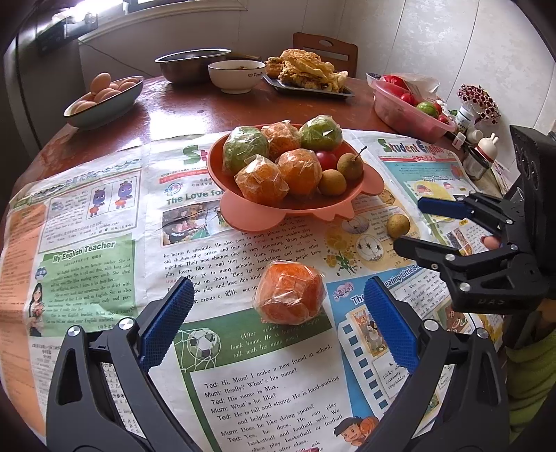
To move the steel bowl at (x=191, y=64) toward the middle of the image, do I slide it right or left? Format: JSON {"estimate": "right"}
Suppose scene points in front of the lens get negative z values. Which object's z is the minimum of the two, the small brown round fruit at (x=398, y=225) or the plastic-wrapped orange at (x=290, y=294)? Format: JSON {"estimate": "the small brown round fruit"}
